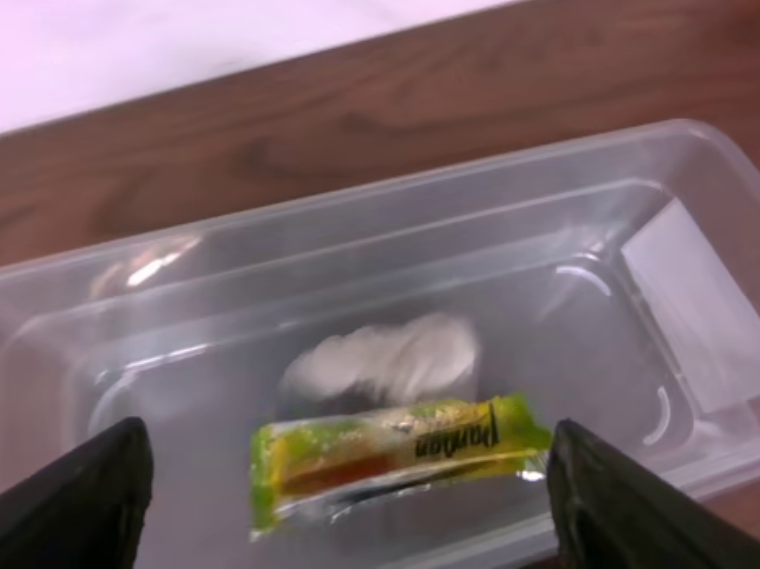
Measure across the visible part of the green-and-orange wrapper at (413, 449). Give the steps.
Real span ≈ 13.4 cm
Edge pixels: (251, 484), (536, 423)
Span in the image = √((536 − 251)² + (484 − 423)²) = 291 px
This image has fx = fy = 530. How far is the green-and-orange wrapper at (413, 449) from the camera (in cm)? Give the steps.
Depth = focal length × real span ÷ span in the image = 530 × 13.4 ÷ 291 = 24.4 cm
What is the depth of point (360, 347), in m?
0.264
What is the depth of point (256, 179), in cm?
33.2
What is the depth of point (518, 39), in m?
0.394
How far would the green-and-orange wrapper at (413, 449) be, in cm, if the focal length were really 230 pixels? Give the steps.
Depth = focal length × real span ÷ span in the image = 230 × 13.4 ÷ 291 = 10.6 cm
